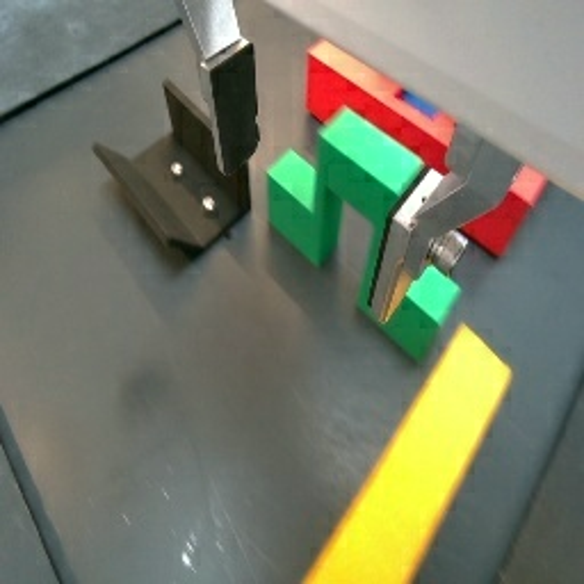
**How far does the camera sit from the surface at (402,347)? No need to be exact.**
0.28 m

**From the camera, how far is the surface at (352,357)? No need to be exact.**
0.27 m

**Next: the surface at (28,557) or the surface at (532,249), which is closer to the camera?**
the surface at (28,557)

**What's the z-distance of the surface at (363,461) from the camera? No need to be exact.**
0.24 m

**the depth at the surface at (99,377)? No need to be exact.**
0.27 m

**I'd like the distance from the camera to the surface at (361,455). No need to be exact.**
0.24 m

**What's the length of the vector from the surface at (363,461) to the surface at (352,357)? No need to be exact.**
0.06 m

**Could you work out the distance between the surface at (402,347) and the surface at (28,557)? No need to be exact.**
0.26 m

